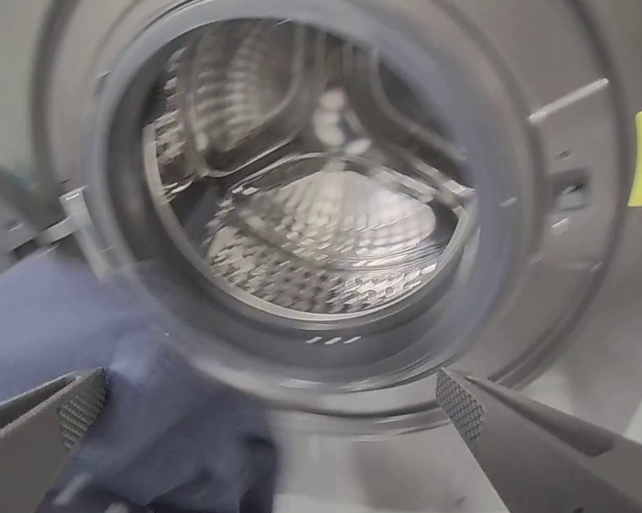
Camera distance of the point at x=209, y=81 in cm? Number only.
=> 47.4
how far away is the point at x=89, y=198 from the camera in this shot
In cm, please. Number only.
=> 26.8
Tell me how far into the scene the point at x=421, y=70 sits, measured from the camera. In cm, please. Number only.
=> 15.6
